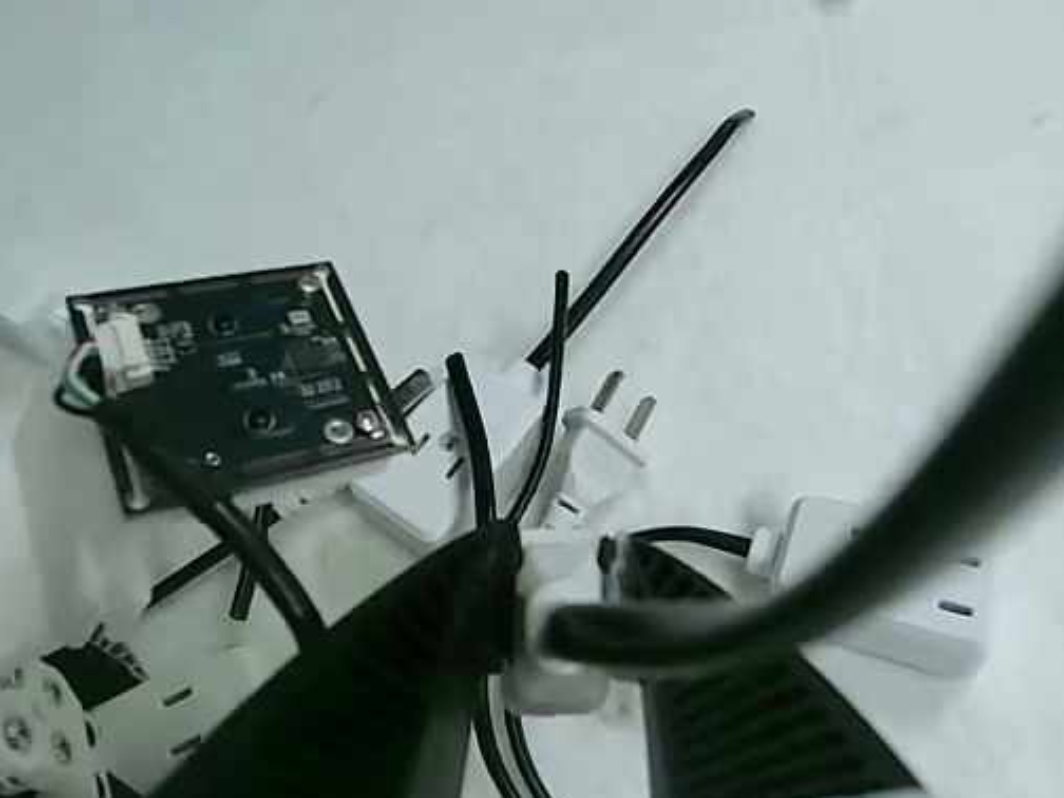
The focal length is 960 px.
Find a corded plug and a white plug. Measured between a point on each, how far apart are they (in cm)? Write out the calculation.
Corded plug: at (604, 459), depth ~ 23.6 cm
White plug: at (934, 628), depth ~ 20.6 cm
Difference across the image ~ 7.7 cm
Depth difference = 23.6 - 20.6 = 3.0 cm
Straight-line distance = sqrt(difference across the image**2 + depth difference**2) = sqrt(7.7**2 + 3.0**2) = 8.3 cm
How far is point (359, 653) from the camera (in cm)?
10.2
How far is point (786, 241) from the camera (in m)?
0.28
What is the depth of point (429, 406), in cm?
24.2
